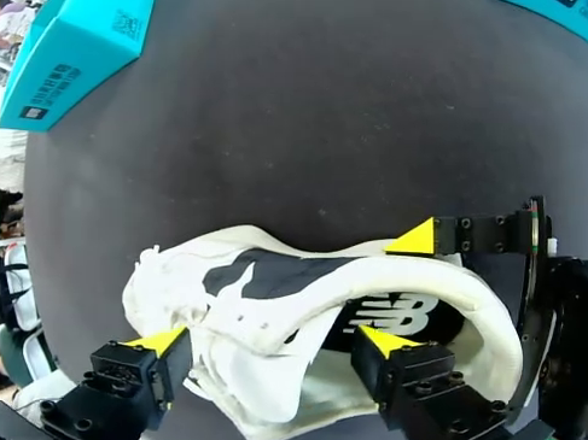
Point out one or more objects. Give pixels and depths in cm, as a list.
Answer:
- dark insole (373,310): 14.6 cm

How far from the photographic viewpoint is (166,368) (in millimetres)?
71

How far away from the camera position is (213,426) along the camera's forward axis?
0.780 feet

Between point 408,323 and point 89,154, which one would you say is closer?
point 408,323

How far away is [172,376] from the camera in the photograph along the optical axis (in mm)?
74

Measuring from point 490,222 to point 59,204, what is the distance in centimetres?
55.9

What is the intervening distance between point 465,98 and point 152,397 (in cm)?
25.5

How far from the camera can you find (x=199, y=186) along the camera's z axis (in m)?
0.218

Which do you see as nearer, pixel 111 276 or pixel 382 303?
pixel 382 303

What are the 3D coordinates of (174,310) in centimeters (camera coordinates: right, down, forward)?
(-7.7, 5.9, 14.6)

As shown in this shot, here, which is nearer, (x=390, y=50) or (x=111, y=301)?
(x=390, y=50)

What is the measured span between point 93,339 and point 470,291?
50.4 centimetres

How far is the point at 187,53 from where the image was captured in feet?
0.714

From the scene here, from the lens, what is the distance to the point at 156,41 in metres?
0.231

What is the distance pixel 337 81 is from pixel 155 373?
213 mm

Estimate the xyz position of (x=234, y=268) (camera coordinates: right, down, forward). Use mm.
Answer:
(-36, 29, 150)

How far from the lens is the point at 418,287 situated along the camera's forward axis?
98mm

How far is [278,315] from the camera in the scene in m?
0.106
